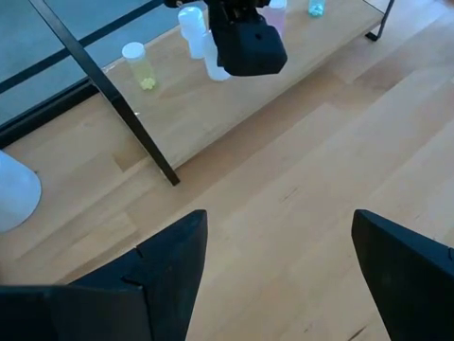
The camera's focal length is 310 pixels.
Please check if the fingers are aligned to the white-capped bottle at x=217, y=74 within 5 cm.
(A) Yes
(B) No
Answer:
B
Given the gripper's current pointing direction, how far ahead of the fingertips is the white cap at x=132, y=50?
(A) 54.4 cm
(B) 98.7 cm
(C) 16.5 cm
(D) 29.9 cm
Answer:
D
Measured only along the gripper's pointing direction, how far away from the fingertips is the white-capped bottle at x=217, y=74?
(A) 33.2 cm
(B) 7.1 cm
(C) 15.4 cm
(D) 71.7 cm
Answer:
A
